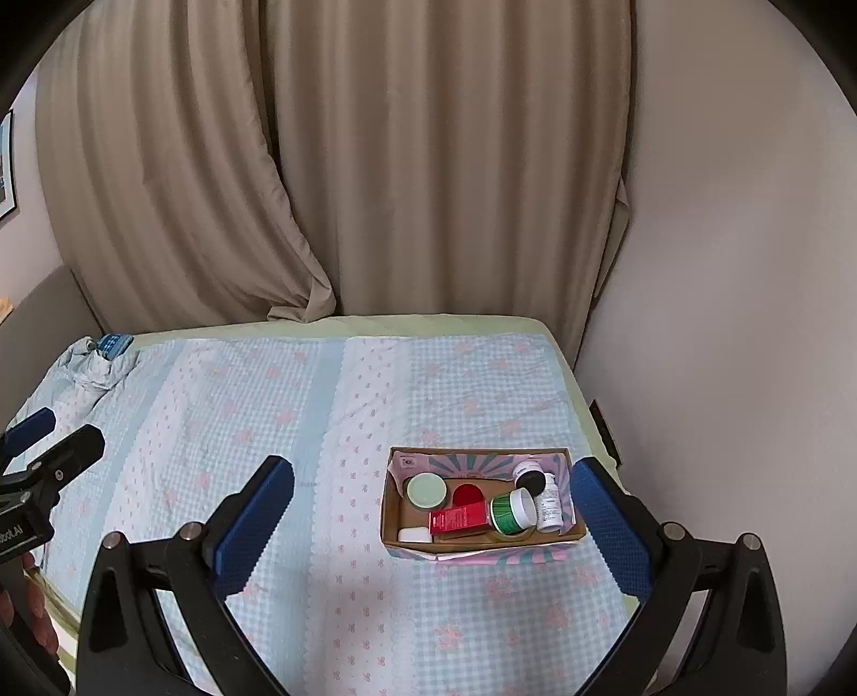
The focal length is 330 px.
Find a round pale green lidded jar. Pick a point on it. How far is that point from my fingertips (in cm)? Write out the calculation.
Where the fingertips would meet: pixel (432, 454), depth ≈ 12.9 cm
Round pale green lidded jar: pixel (427, 491), depth ≈ 53.5 cm
Forward = object depth − fingertip depth = 53.5 − 12.9 = 40.6 cm
Right of the fingertips ≈ -0.5 cm
Down from the fingertips ≈ 18.3 cm
Total distance = √(forward² + right² + down²) = √(40.6² + (-0.5)² + 18.3²) = 44.5 cm
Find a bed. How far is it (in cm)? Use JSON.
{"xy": [375, 375], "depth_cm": 79.3}
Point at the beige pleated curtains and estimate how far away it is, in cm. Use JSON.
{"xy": [429, 161], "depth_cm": 71.8}
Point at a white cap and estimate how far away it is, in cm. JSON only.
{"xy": [524, 507], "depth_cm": 45.8}
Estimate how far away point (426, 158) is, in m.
0.710
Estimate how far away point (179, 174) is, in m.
0.645
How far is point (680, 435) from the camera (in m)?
0.549
